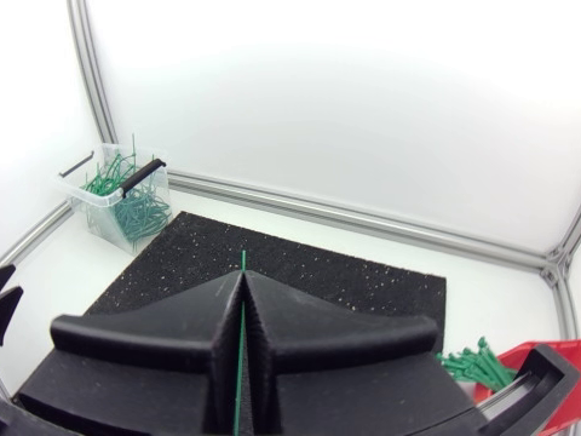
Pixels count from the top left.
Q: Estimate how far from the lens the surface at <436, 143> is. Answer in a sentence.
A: Along the camera's viewing axis, the surface at <436, 143> is 0.453 metres out.
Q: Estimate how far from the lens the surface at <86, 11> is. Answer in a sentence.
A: Along the camera's viewing axis, the surface at <86, 11> is 0.444 metres out.
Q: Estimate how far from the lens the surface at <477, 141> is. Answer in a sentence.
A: Along the camera's viewing axis, the surface at <477, 141> is 0.416 metres out.
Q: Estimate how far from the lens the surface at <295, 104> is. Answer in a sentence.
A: Along the camera's viewing axis, the surface at <295, 104> is 0.504 metres out.
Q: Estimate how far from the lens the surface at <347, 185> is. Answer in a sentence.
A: Along the camera's viewing axis, the surface at <347, 185> is 0.582 metres out.
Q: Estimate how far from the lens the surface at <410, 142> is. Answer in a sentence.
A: Along the camera's viewing axis, the surface at <410, 142> is 0.472 metres out.
